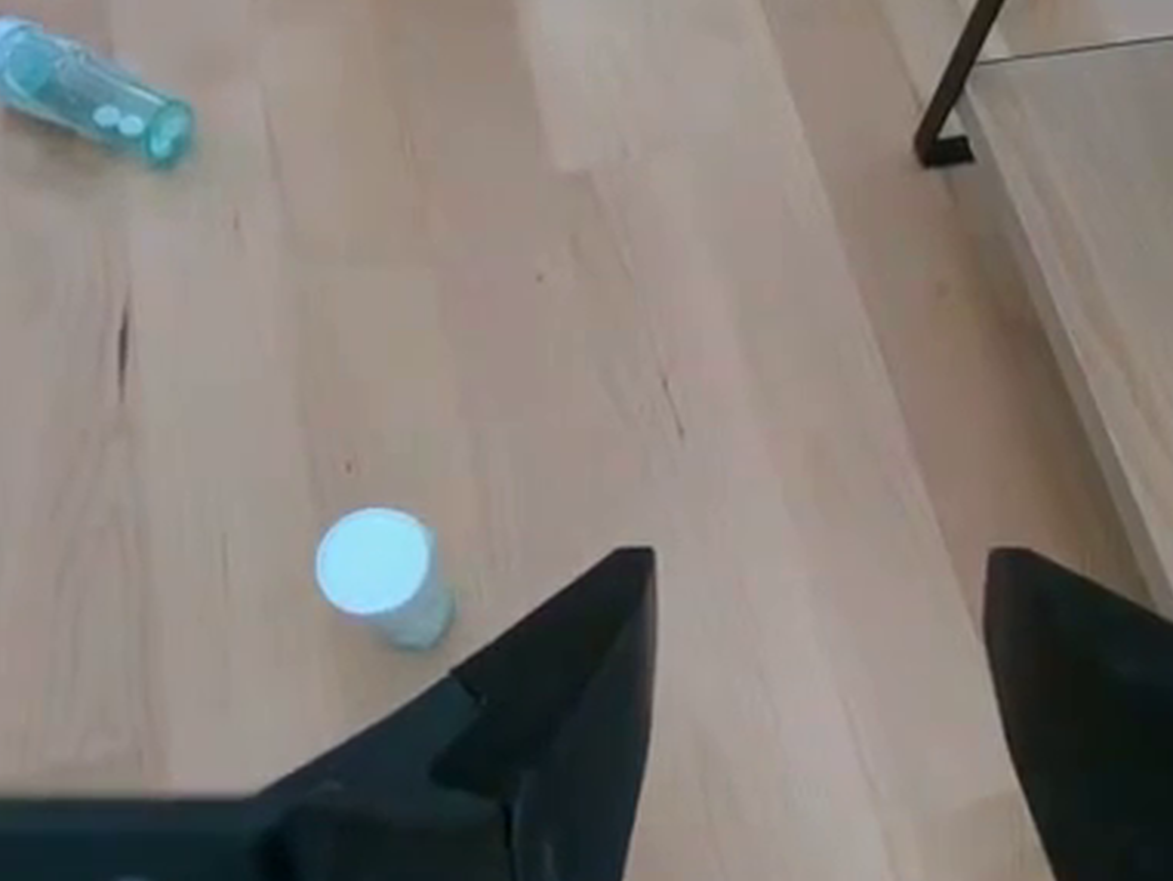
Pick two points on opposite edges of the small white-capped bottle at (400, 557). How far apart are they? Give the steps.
True size ≈ 2.7 cm
Edges: (361, 621), (423, 521)
Size in the image = √((423 - 361)² + (621 - 521)²) = 118 px
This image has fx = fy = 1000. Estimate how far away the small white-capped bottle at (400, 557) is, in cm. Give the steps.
Depth = focal length × true size / size in the image = 1000 × 2.7 / 118 = 22.9 cm
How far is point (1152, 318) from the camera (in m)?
0.307
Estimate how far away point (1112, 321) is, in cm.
30.5
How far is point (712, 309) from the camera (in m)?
0.341
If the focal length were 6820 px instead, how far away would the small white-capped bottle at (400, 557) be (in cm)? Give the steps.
Depth = focal length × true size / size in the image = 6820 × 2.7 / 118 = 156.1 cm
